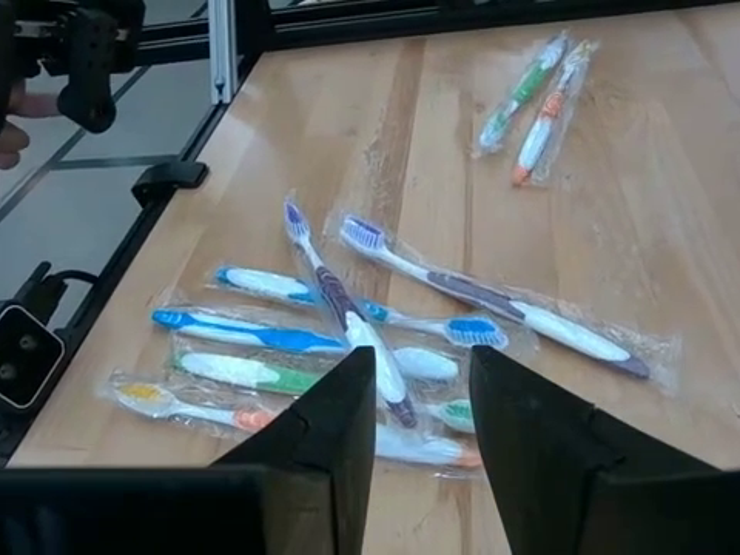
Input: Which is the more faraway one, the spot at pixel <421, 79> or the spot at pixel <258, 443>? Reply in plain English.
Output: The spot at pixel <421, 79> is deeper.
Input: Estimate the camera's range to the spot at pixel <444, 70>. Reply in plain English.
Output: I'd estimate 456 mm.
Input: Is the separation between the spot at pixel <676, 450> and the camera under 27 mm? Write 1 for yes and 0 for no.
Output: 0
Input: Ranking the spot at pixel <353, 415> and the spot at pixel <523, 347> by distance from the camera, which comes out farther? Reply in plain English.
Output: I think the spot at pixel <523, 347>.
